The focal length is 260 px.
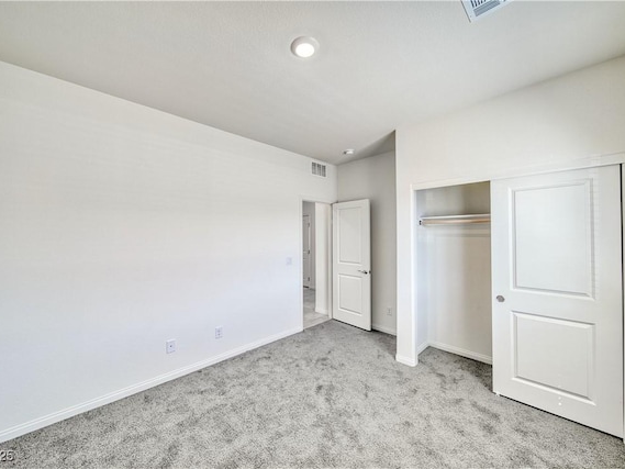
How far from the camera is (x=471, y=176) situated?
2519mm

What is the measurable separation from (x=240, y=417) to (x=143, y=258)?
1.62m

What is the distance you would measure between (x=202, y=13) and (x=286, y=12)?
0.47 m

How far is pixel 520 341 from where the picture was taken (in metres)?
2.31

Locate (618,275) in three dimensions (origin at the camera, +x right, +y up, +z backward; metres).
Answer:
(2.13, -0.28, -1.91)

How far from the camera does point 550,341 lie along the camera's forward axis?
2.17 meters

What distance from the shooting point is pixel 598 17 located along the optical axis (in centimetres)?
155

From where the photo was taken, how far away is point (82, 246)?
2.06 meters

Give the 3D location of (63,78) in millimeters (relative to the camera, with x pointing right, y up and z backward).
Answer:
(-1959, 1223, -1969)

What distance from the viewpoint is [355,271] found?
4.13 metres

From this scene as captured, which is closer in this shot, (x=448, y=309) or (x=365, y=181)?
(x=448, y=309)

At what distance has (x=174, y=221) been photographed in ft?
8.50

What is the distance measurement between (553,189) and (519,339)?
50.4 inches

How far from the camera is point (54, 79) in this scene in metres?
1.96

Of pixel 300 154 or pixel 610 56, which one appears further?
pixel 300 154

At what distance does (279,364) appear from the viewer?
9.52 feet

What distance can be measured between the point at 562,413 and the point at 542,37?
2.70 m

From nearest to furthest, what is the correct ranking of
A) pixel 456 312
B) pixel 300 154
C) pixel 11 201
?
pixel 11 201, pixel 456 312, pixel 300 154

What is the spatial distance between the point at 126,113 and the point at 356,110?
2.13 metres

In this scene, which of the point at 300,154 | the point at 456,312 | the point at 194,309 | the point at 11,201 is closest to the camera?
the point at 11,201

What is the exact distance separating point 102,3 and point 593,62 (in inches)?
125

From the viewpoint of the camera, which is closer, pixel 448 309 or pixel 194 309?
pixel 194 309

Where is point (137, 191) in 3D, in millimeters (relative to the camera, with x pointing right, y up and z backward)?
(-1629, 399, -2361)
